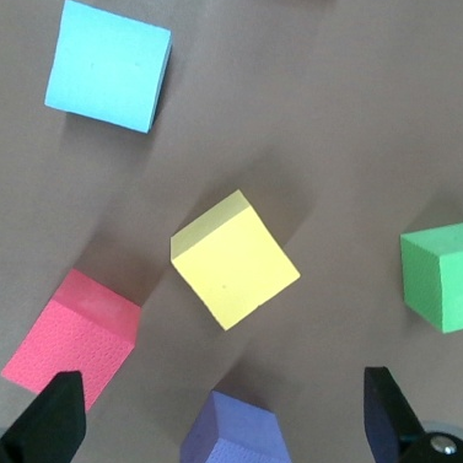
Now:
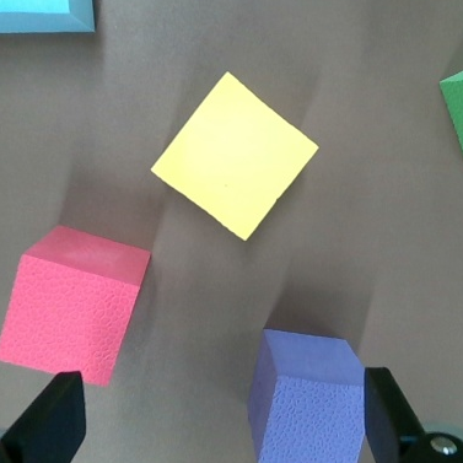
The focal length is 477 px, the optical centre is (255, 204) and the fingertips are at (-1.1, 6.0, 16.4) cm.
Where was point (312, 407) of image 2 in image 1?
out of view
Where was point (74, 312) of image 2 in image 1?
[77, 353]
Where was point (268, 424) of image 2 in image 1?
out of view
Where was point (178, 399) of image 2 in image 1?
[125, 431]
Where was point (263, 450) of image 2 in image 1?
out of view
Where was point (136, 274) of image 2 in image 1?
[132, 332]
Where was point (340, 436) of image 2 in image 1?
out of view
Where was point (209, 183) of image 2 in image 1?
[211, 282]
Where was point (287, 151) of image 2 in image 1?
[275, 272]
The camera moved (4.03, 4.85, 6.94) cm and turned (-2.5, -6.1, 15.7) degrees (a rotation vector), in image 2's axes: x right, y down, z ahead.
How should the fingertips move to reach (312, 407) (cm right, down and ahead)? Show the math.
Same point in image 1: out of view, so can't triangulate
Depth: about 27.0 cm
Right of the camera = (x - centre x) * depth / focal length = (312 - 255) * 27.0 / 477 = 3.2 cm
Down from the camera = (y - centre y) * depth / focal length = (407 - 204) * 27.0 / 477 = 11.5 cm
Offset = (right, down, depth) - fingertips = (3.2, 11.5, 27.0) - (-1.1, 6.0, 16.4) = (4.3, 5.5, 10.6) cm
Would the fingertips close on that exact spot? no
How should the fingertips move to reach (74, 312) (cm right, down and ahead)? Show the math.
Same point in image 1: (77, 353)
Lens distortion: small
Corrected for the turn = (77, 353) rotated by (2.5, 6.1, -15.7) degrees = (176, 361)
Disparity in x = 176 - 74 = 102 px
Pixels from centre = 176 - 255 = -79 px
Depth = (focal length * move right - pixels from centre * move ahead) / disparity = (477 * 4.03 - (-79) * 6.94) / 102 = (1922.31 - (-548.26)) / 102 = 2470.57 / 102 = 24.2 cm
Right of the camera = (x - centre x) * depth / focal length = (74 - 255) * 24.2 / 477 = -9.2 cm
Down from the camera = (y - centre y) * depth / focal length = (312 - 204) * 24.2 / 477 = 5.5 cm
Offset = (right, down, depth) - fingertips = (-9.2, 5.5, 24.2) - (-1.1, 6.0, 16.4) = (-8.1, -0.5, 7.8) cm
Would the fingertips close on that exact spot? no
